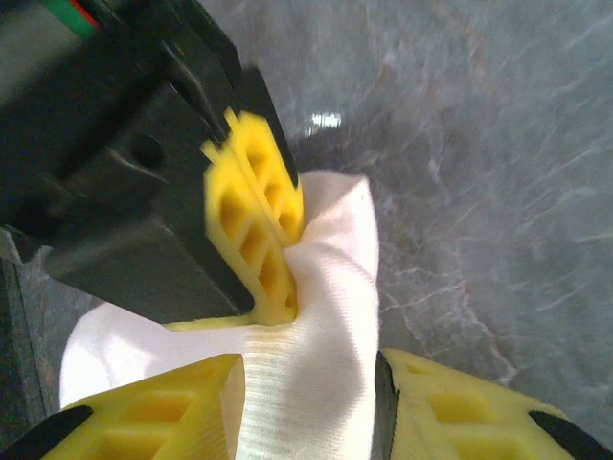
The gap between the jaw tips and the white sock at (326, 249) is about 35mm.
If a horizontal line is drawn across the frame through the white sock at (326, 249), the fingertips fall below it.
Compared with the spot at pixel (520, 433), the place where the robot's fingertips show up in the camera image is higher.
